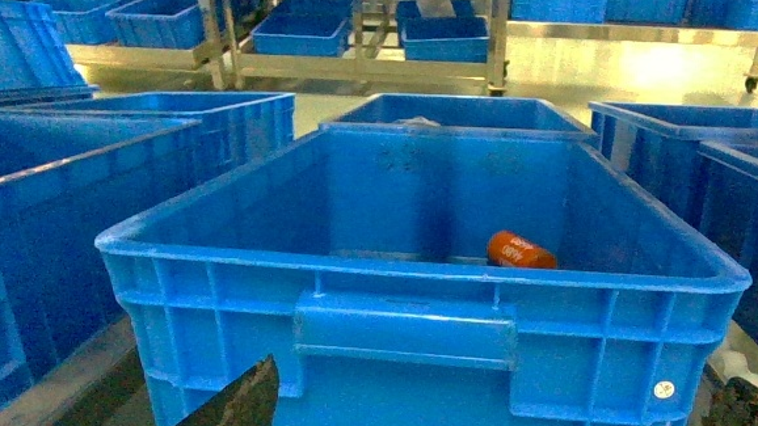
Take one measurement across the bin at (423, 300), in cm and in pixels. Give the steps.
Physical span ≈ 30.1 cm
Opposite edges: (104, 258), (722, 340)
Span in pixels = √((722 − 104)² + (340 − 258)²) = 623 px
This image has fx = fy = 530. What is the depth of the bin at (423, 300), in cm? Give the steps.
Distance from the camera = focal length × physical span / span in pixels = 530 × 30.1 / 623 = 25.6 cm
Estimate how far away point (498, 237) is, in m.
0.634
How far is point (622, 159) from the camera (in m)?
0.863
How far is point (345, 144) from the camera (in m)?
0.635
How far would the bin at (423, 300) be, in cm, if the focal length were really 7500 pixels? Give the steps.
Distance from the camera = focal length × physical span / span in pixels = 7500 × 30.1 / 623 = 362.4 cm
